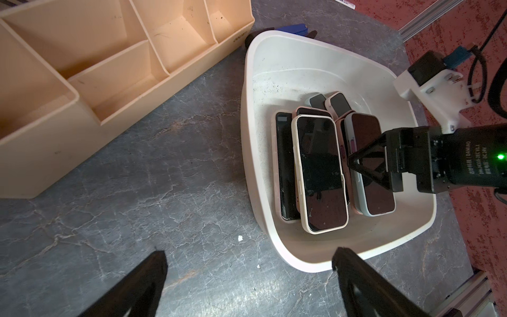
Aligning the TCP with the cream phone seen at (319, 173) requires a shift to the right.
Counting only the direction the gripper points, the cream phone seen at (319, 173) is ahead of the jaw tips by 148 mm.
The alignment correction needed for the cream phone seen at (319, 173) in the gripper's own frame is 94 mm to the right and 41 mm down.
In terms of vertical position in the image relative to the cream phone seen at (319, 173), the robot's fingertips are further down.
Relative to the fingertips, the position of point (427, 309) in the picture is lower.
